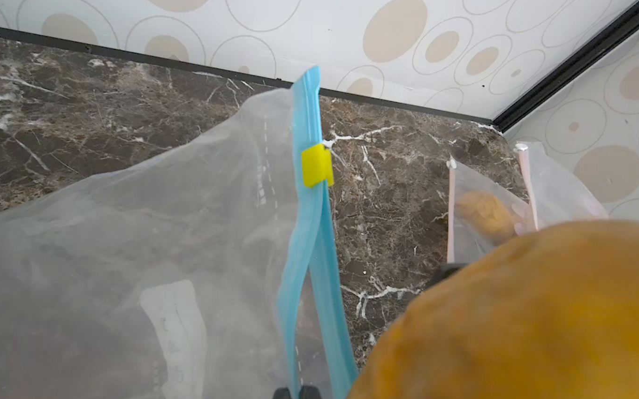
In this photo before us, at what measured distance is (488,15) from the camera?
572 mm

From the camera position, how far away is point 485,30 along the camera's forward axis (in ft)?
1.962

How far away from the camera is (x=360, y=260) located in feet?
1.330

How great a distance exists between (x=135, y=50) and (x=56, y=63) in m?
0.106

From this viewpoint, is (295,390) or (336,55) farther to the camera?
(336,55)

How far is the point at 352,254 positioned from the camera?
1.325ft

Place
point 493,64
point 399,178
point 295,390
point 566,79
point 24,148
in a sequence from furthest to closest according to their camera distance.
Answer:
1. point 566,79
2. point 493,64
3. point 399,178
4. point 24,148
5. point 295,390

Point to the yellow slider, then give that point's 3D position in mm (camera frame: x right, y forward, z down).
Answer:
(317, 165), at (-1, 131, -12)

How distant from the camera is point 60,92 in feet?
1.074

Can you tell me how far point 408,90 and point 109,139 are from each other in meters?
0.541

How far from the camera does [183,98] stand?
0.400m

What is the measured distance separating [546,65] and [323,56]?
50.1 cm

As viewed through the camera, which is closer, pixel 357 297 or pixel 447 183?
pixel 357 297

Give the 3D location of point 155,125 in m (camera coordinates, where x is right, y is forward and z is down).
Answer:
(-0.192, 0.362, -0.080)

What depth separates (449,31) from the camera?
0.577 m

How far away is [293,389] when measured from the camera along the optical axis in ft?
0.327

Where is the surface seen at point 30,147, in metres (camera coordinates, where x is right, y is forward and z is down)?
(-0.278, 0.286, -0.046)

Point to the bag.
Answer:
(120, 247)

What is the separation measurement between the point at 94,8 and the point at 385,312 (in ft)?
1.606
